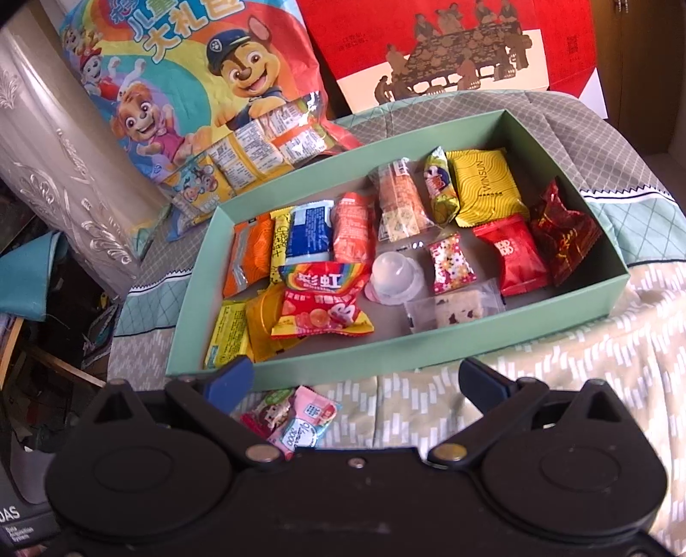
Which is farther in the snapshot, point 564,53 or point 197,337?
point 564,53

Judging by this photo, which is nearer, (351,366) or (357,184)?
(351,366)

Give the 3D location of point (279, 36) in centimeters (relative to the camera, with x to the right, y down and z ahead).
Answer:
(-10.5, -34.3, 33.5)

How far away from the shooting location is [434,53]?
38.5 centimetres

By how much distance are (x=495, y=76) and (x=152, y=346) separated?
26.50 inches

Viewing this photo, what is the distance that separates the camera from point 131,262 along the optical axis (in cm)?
59.2

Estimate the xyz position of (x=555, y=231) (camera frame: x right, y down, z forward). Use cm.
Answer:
(16.7, -4.3, 22.4)

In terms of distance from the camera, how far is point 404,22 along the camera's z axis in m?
0.345

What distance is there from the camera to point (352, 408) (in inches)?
9.52

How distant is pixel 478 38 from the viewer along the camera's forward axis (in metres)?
0.358

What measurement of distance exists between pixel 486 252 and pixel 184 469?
0.890 ft

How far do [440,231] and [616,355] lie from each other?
0.189 metres

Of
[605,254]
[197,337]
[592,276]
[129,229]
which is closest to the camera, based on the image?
[605,254]

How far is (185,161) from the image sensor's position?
1.365ft

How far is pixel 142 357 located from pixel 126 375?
0.050m

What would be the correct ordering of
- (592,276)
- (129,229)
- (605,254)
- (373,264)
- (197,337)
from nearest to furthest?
(605,254) → (592,276) → (373,264) → (197,337) → (129,229)

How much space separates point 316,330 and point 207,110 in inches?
14.75

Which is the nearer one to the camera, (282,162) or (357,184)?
(357,184)

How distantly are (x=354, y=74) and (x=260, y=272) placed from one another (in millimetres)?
334

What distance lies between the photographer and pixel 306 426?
0.231m

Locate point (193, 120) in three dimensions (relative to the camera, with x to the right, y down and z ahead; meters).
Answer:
(-0.247, -0.249, 0.396)

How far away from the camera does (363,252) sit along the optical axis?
1.012 feet

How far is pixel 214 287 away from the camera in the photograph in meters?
0.354
